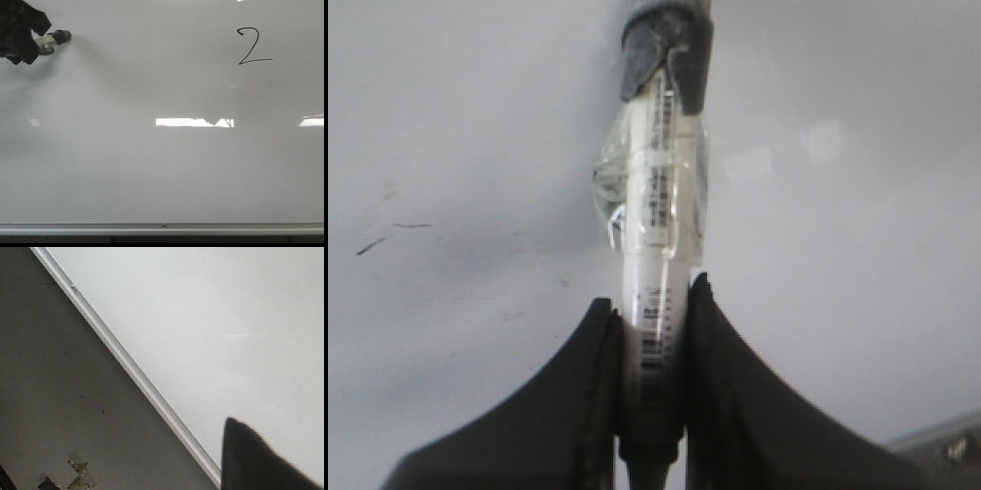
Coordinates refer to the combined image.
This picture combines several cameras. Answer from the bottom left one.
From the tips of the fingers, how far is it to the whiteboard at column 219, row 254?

Approx. 28.1 cm

